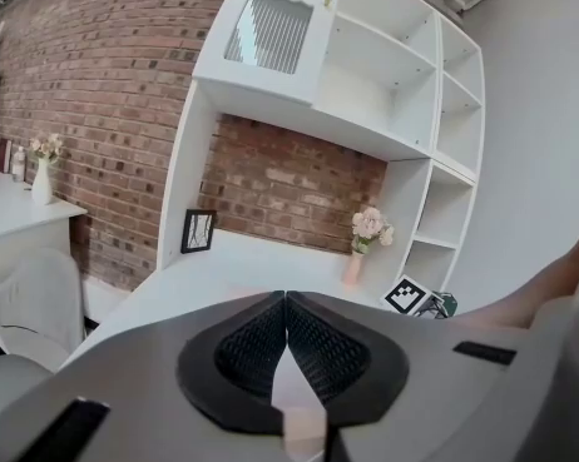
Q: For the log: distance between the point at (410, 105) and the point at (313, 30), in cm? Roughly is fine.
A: Roughly 45 centimeters
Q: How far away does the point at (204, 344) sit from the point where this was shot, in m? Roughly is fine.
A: Roughly 0.06 meters
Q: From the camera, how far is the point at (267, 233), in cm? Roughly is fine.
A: Roughly 79 centimeters
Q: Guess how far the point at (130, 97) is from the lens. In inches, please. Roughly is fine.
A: Roughly 21 inches
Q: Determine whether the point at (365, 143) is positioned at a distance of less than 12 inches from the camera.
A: Nope
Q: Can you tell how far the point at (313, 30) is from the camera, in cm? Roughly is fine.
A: Roughly 31 centimeters
